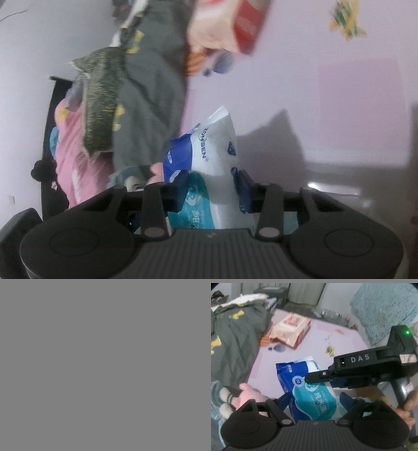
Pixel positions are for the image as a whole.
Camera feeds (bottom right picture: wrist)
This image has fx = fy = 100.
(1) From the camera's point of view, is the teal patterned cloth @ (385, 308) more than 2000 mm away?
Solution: No
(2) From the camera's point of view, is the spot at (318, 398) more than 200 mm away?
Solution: No
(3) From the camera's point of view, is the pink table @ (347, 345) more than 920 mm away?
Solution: No
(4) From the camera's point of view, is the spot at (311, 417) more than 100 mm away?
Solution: Yes
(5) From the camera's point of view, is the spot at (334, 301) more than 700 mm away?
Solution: Yes
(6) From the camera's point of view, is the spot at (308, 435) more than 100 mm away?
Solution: No
